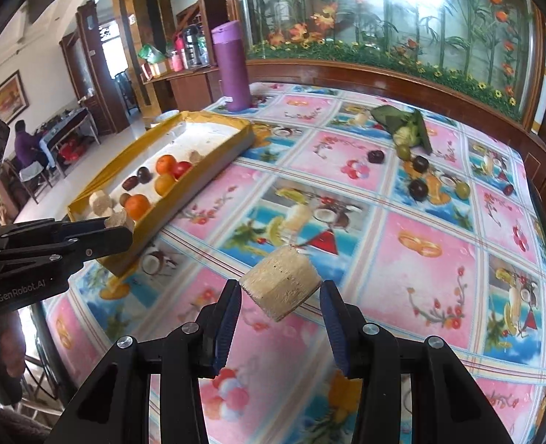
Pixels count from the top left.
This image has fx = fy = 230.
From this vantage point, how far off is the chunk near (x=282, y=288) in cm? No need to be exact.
12 centimetres.

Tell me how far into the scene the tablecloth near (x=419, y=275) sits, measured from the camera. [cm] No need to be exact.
18 centimetres.

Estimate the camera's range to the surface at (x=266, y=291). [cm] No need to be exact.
11 centimetres.

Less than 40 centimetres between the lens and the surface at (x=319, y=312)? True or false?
True.

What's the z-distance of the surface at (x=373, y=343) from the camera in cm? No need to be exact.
6 centimetres.

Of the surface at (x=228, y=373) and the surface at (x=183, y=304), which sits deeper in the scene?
The surface at (x=183, y=304).

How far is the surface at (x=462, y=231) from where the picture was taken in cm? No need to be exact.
20 centimetres.

